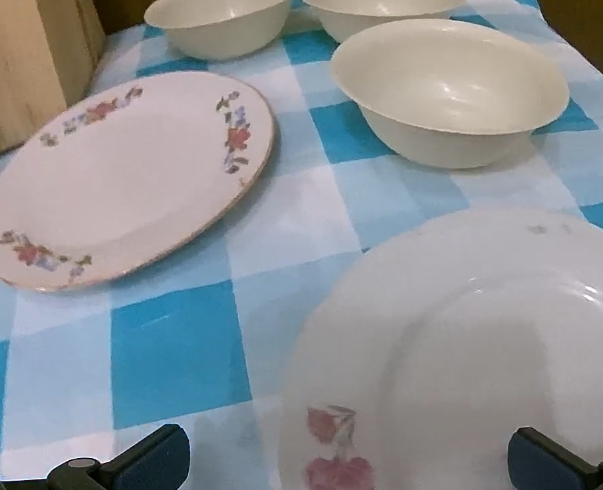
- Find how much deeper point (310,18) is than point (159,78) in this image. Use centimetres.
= 7.0
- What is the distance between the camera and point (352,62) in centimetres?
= 24.0
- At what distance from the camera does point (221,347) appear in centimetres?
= 18.4
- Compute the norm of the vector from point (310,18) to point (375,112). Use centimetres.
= 21.4
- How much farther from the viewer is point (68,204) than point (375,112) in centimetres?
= 4.3
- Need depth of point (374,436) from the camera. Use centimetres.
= 14.3
